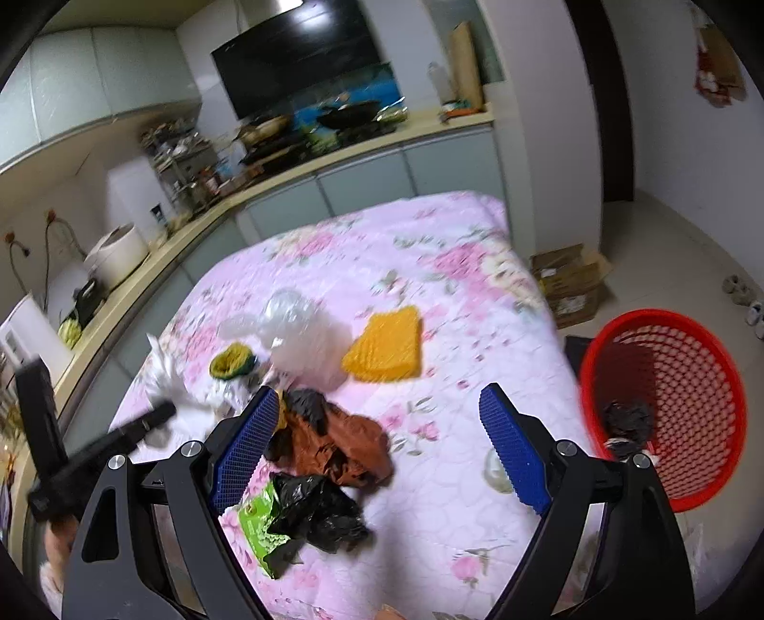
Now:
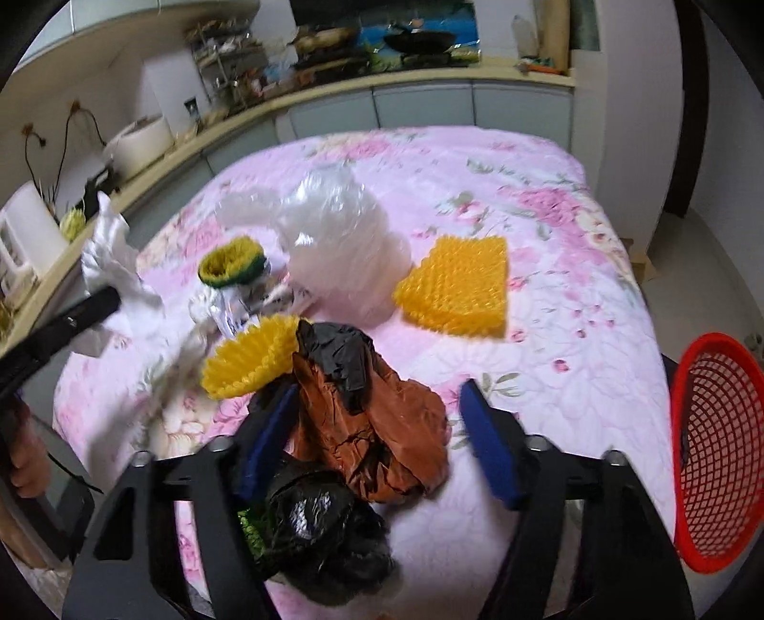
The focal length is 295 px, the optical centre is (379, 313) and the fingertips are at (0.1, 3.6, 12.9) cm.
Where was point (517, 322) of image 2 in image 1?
[429, 362]
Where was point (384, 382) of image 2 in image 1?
[335, 416]
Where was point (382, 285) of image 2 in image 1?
[335, 361]
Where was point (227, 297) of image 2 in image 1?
[234, 386]
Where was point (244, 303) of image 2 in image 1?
[246, 388]
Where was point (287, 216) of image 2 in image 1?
[263, 329]
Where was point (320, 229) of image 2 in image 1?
[285, 334]
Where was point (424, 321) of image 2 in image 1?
[366, 377]
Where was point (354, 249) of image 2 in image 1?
[309, 342]
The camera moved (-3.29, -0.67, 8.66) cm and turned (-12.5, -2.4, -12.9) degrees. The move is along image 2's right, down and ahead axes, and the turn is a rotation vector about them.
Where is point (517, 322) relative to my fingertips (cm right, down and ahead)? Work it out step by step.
Same point in image 1: (429, 362)
Lens distortion: too large to triangulate
Estimated depth ≈ 16.0 cm
Right of the camera ≈ 8.1 cm
Down from the camera ≈ 0.5 cm
Offset = (right, down, depth) − fingertips = (8.1, 0.5, 16.0) − (0.1, 3.6, 12.9) = (8.0, -3.1, 3.1) cm
If I closed now, would that point be between the fingertips? no
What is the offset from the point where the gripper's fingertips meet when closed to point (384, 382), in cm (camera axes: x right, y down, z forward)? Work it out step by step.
Same point in image 1: (335, 416)
Lens distortion: too large to triangulate
Estimated depth ≈ 11.0 cm
Right of the camera = (x − centre x) × depth / focal length = (384 − 379) × 11.0 / 295 = 0.2 cm
Down from the camera = (y − centre y) × depth / focal length = (382 − 313) × 11.0 / 295 = 2.6 cm
Offset = (right, down, depth) − fingertips = (0.2, 2.6, 11.0) − (0.1, 3.6, 12.9) = (0.1, -1.0, -1.9) cm
If I closed now, would that point be between the fingertips? maybe
